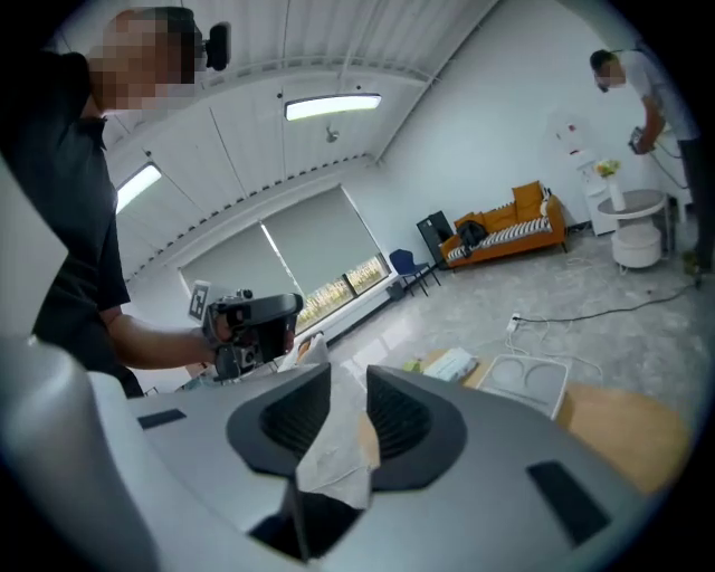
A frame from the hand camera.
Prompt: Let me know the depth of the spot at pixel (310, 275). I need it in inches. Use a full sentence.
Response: The z-distance from the camera to the spot at pixel (310, 275) is 120.5 in.

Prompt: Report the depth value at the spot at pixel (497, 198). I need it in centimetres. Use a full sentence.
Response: In this image, the depth of the spot at pixel (497, 198) is roughly 190.6 cm.

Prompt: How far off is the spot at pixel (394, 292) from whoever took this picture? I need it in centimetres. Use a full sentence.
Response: From the viewpoint of this photo, the spot at pixel (394, 292) is 316.9 cm away.

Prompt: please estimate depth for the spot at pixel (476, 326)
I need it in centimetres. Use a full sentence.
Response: The depth of the spot at pixel (476, 326) is 126.7 cm.

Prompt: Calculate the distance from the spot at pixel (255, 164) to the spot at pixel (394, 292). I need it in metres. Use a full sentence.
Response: The real-world distance between the spot at pixel (255, 164) and the spot at pixel (394, 292) is approximately 3.150 m.

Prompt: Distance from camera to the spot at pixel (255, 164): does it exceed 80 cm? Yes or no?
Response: yes

